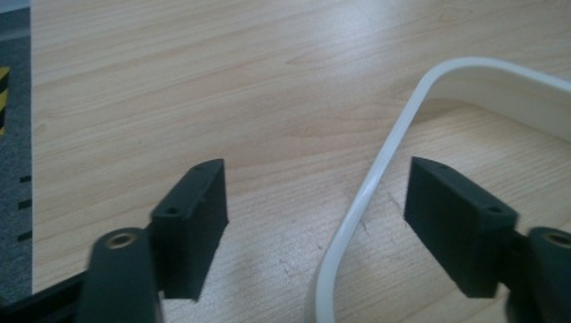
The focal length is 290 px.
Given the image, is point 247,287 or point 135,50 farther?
point 135,50

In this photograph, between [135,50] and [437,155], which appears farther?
[135,50]

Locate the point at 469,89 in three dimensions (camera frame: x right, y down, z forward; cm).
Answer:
(10.8, -4.2, 17.1)

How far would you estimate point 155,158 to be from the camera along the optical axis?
0.16 m

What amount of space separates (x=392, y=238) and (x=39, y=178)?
7.26 inches

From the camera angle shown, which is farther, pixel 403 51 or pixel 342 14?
pixel 342 14

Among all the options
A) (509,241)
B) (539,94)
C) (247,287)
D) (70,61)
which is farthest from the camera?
(70,61)

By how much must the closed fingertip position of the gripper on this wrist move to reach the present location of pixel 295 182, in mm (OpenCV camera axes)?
(-5, 4, 40)

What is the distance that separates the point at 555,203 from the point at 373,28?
15.5 cm

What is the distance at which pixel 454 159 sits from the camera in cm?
16.1

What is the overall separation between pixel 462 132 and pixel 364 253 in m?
0.10

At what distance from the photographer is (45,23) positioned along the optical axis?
21.7cm

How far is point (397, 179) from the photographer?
0.508 feet

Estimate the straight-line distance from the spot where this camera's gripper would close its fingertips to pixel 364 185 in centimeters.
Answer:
2.1

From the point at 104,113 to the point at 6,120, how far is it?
1.06 m

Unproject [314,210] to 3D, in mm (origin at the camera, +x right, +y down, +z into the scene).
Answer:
(14, 25, 146)

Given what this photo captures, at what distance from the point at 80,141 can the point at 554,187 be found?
0.853 feet

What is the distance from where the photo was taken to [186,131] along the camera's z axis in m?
0.17

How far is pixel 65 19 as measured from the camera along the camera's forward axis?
219 mm

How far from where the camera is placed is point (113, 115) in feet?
0.57

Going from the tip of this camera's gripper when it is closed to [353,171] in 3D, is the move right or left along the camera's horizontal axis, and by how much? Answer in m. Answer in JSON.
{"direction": "right", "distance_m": 0.026}

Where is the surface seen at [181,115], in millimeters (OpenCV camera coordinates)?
(-63, -28, 175)

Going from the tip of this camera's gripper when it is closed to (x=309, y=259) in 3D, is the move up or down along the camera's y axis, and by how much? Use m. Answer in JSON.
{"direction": "down", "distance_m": 0.037}

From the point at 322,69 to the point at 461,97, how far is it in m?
0.09

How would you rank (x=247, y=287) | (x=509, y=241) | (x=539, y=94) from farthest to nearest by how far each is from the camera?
1. (x=539, y=94)
2. (x=247, y=287)
3. (x=509, y=241)

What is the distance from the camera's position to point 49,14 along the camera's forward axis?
22.2 cm

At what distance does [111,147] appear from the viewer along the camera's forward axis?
0.536ft
